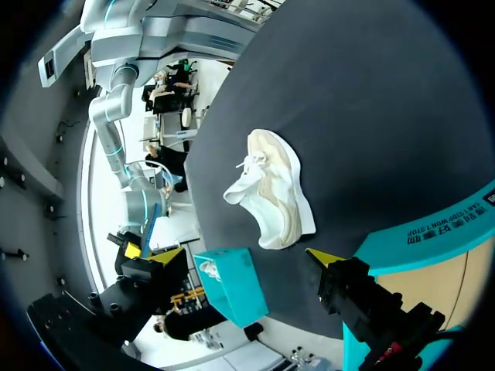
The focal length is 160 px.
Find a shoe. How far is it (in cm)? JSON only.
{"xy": [267, 189], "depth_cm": 30.5}
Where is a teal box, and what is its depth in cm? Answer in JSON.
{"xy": [236, 295], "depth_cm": 48.6}
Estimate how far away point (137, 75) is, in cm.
49.4
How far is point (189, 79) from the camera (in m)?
3.338
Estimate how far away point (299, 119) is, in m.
0.329
